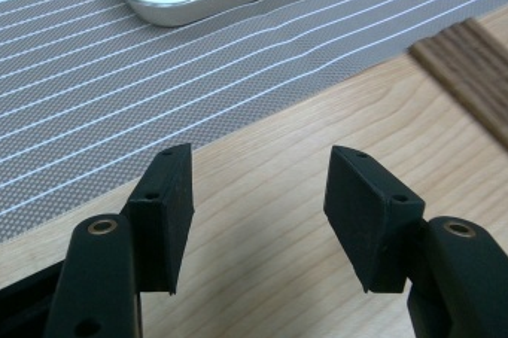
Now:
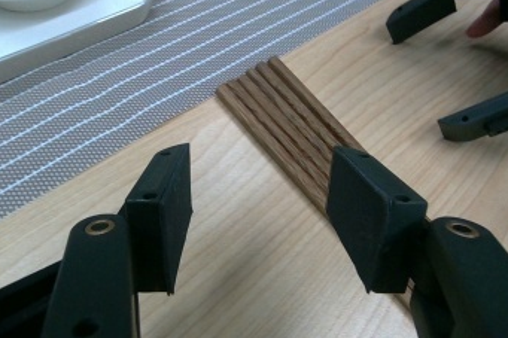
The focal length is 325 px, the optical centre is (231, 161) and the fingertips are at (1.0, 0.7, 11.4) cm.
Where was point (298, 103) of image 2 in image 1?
[504, 67]
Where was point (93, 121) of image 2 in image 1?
[283, 65]
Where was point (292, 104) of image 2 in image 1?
[498, 68]
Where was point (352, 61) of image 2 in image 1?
out of view
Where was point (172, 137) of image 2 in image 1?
[366, 88]
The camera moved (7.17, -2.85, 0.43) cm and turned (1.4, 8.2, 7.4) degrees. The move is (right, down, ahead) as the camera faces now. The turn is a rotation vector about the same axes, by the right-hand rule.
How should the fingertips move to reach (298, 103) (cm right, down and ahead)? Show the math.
Match in image 1: (504, 67)
Lens distortion: small
Corrected for the turn = (504, 67) rotated by (-1.4, -8.2, -7.4) degrees = (419, 56)
Shift in x = 419 - 298 = 121 px
Pixels from centre = 419 - 231 = 188 px
Depth = (focal length · move right - pixels from centre · move ahead) / shift = (325 · 7.17 - 188 · 0.43) / 121 = (2330.25 - 80.84) / 121 = 2249.41 / 121 = 18.6 cm
Right of the camera = (x - centre x) · depth / focal length = (298 - 231) · 18.6 / 325 = 3.8 cm
Down from the camera = (y - centre y) · depth / focal length = (103 - 161) · 18.6 / 325 = -3.3 cm
From the fingertips = (right, down, depth) - fingertips = (3.8, -3.3, 18.6) - (1.0, 0.7, 11.4) = (2.8, -4.0, 7.2) cm
Between the fingers? no
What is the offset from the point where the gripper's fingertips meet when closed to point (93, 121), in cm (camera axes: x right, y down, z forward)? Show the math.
Match in image 1: (283, 65)
Lens distortion: small
Corrected for the turn = (283, 65) rotated by (-1.4, -8.2, -7.4) degrees = (224, 72)
Shift in x = 224 - 93 = 131 px
Pixels from centre = 224 - 231 = -7 px
Depth = (focal length · move right - pixels from centre · move ahead) / shift = (325 · 7.17 - (-7) · 0.43) / 131 = (2330.25 - (-3.01)) / 131 = 2333.26 / 131 = 17.8 cm
Right of the camera = (x - centre x) · depth / focal length = (93 - 231) · 17.8 / 325 = -7.6 cm
Down from the camera = (y - centre y) · depth / focal length = (121 - 161) · 17.8 / 325 = -2.2 cm
From the fingertips = (right, down, depth) - fingertips = (-7.6, -2.2, 17.8) - (1.0, 0.7, 11.4) = (-8.6, -2.9, 6.4) cm
Between the fingers? no
